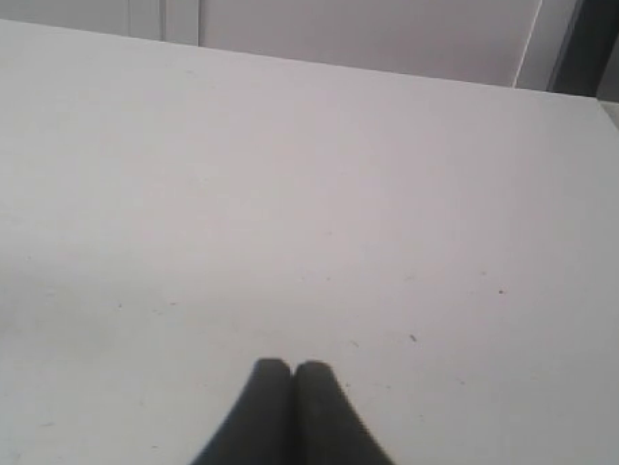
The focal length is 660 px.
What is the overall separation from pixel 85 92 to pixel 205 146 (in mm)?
143

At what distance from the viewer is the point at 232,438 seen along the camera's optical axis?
0.088 m

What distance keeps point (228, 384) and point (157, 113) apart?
0.313m

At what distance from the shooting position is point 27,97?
0.573 metres

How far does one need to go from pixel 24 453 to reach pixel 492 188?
0.382 meters

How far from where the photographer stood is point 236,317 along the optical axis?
0.375 meters

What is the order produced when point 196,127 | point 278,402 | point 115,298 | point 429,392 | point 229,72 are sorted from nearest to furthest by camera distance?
point 278,402, point 429,392, point 115,298, point 196,127, point 229,72

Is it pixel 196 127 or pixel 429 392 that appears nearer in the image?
pixel 429 392

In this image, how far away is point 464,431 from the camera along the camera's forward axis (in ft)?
1.071

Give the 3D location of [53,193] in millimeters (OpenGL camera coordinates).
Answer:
(-177, 27, -456)

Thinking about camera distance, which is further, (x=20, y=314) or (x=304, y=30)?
(x=304, y=30)

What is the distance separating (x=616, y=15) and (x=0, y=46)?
733 millimetres

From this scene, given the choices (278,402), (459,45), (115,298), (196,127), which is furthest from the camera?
(459,45)

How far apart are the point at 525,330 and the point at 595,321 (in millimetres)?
49

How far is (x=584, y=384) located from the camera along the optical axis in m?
0.362

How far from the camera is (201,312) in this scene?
37.4cm

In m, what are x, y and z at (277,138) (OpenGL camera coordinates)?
(-0.027, 0.080, -0.559)

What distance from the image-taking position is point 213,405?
0.322 meters

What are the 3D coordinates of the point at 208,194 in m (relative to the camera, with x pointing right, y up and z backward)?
(-0.073, 0.027, -0.476)

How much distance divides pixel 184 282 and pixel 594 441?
9.22 inches

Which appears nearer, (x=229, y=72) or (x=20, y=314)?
(x=20, y=314)

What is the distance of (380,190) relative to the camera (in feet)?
1.663

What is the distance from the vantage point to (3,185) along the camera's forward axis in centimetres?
45.8
